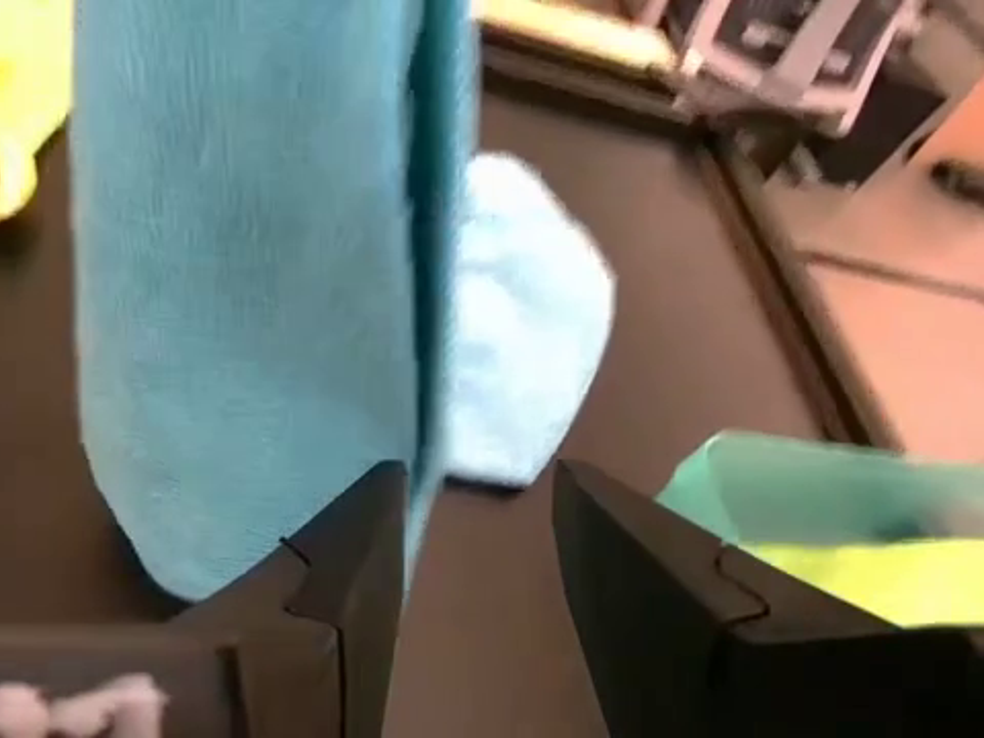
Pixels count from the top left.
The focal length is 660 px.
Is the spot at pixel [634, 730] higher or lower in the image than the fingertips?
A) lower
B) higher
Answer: A) lower
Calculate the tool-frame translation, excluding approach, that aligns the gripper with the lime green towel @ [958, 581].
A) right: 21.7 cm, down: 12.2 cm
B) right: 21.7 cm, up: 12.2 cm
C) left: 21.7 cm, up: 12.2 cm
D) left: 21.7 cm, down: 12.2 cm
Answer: A) right: 21.7 cm, down: 12.2 cm
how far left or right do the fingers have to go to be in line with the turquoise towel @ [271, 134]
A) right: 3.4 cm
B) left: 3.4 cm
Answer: B) left: 3.4 cm
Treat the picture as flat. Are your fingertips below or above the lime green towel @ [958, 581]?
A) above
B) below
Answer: A) above
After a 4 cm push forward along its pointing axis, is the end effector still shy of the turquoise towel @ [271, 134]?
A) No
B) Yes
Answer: A) No
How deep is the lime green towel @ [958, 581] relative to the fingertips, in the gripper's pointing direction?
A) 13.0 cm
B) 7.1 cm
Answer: A) 13.0 cm
